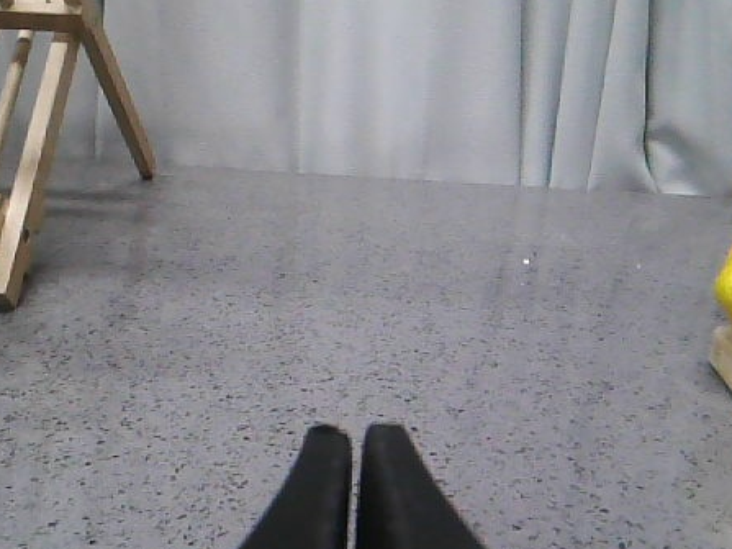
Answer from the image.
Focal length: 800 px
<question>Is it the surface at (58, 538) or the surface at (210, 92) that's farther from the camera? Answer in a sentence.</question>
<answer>Comparing the surface at (58, 538) with the surface at (210, 92), the object at greater depth is the surface at (210, 92).</answer>
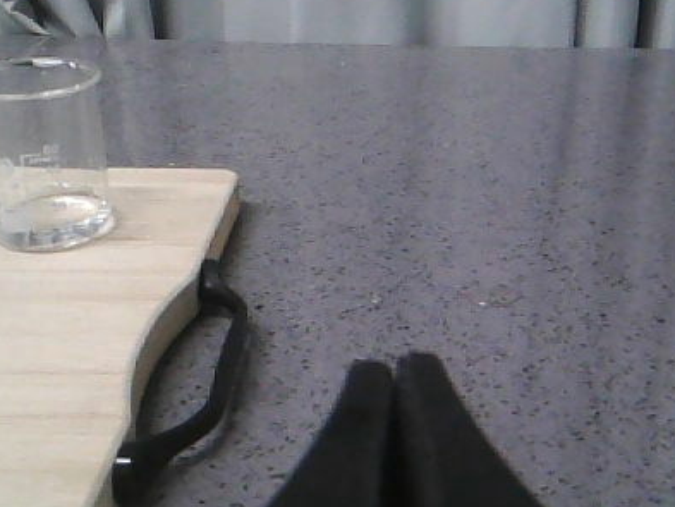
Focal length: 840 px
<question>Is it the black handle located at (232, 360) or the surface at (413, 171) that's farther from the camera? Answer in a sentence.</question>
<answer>Comparing the black handle located at (232, 360) with the surface at (413, 171), the object at greater depth is the surface at (413, 171).</answer>
